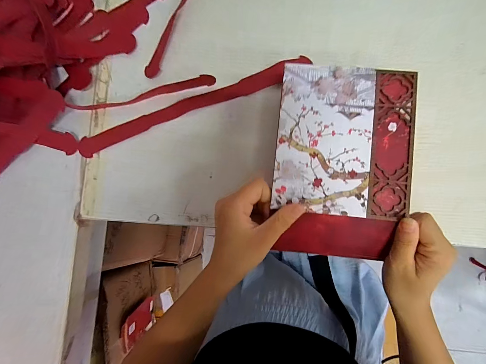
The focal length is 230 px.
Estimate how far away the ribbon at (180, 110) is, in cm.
30.0
